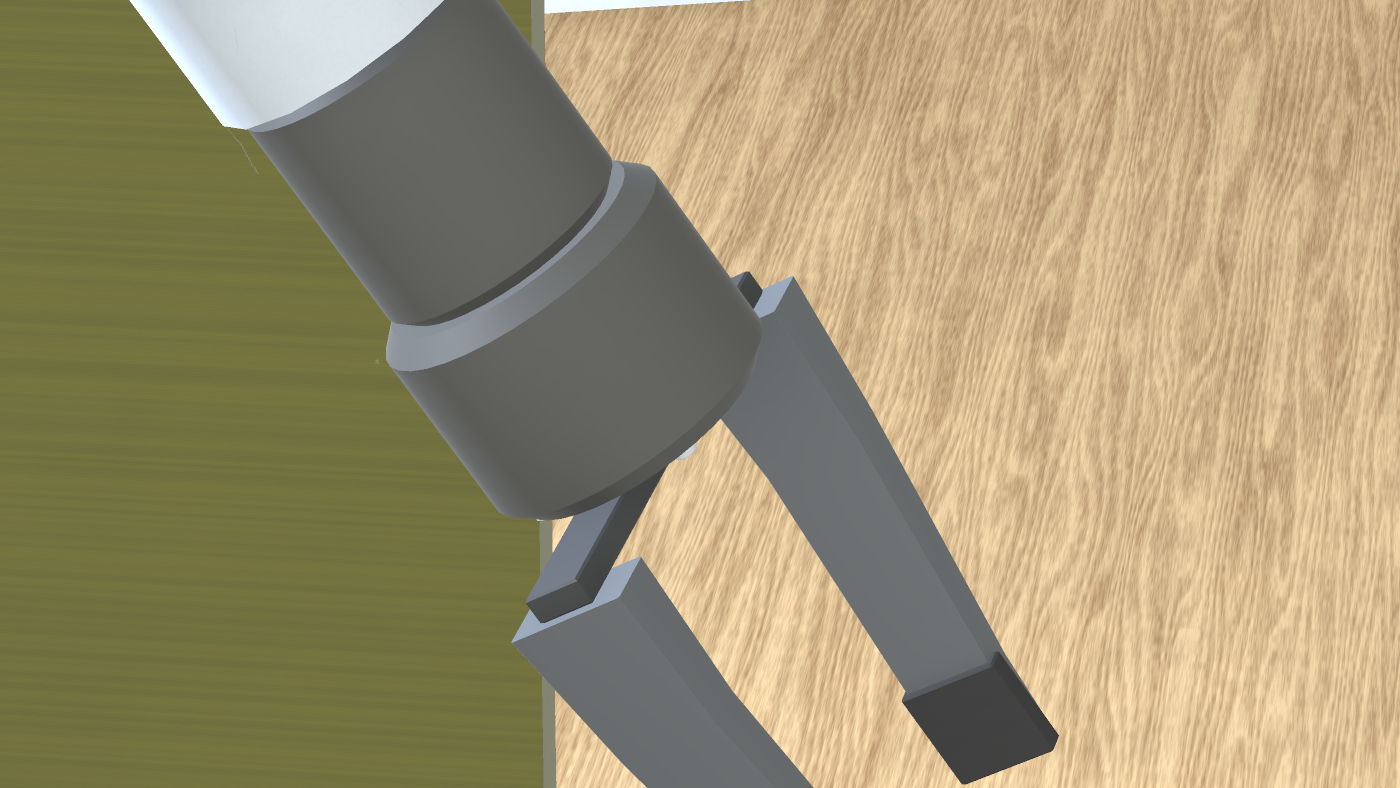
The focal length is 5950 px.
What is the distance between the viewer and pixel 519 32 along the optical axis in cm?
112.9

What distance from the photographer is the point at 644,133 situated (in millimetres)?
4262

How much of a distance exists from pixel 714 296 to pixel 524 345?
4.2 centimetres

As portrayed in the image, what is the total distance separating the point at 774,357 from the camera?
1.193 m

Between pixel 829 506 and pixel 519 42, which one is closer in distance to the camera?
pixel 519 42

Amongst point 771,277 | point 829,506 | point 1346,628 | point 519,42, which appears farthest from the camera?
point 771,277

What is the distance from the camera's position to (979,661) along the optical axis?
3.972ft

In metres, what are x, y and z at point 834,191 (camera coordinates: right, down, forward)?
(0.094, -0.141, 4.148)

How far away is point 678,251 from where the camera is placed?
1.131 m

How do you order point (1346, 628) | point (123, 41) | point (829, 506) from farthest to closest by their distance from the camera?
1. point (1346, 628)
2. point (123, 41)
3. point (829, 506)

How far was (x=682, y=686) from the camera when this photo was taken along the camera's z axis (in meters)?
1.118

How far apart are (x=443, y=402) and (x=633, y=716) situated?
2.75 inches

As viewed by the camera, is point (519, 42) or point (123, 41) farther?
point (123, 41)

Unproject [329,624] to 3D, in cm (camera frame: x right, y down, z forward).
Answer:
(-9.7, 6.0, 155.5)

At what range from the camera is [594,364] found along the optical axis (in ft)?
3.673

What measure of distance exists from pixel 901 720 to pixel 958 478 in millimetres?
353

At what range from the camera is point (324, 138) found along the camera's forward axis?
1.109 meters

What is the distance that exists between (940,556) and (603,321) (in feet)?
0.399

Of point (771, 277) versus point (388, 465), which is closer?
point (388, 465)

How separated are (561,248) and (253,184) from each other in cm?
39.9

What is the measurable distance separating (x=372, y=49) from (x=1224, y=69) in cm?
332.3

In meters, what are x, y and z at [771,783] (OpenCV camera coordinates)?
(0.014, 0.074, 1.130)

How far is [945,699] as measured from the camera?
3.992 ft
